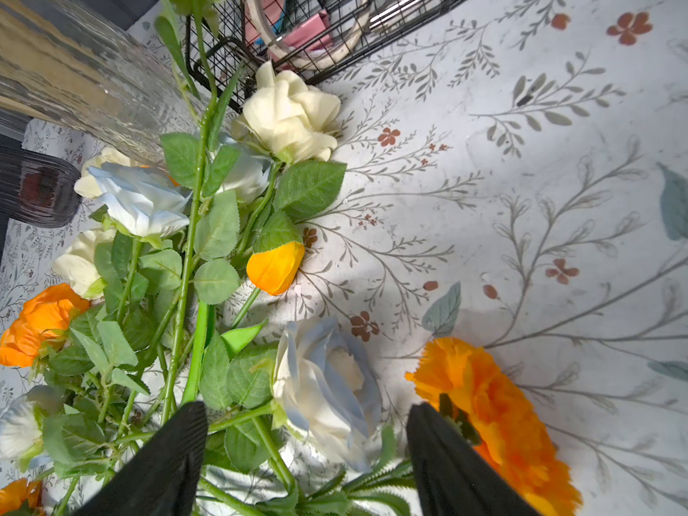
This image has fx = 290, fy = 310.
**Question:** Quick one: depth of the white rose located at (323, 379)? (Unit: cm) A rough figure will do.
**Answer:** 15

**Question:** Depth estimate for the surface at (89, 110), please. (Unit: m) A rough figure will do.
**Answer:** 0.17

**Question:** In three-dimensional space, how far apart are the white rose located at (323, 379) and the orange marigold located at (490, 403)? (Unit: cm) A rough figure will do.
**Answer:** 7

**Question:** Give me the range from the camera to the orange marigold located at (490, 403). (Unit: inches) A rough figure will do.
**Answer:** 5

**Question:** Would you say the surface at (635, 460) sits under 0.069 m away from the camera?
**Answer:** No

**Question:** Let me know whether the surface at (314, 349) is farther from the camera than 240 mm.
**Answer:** No

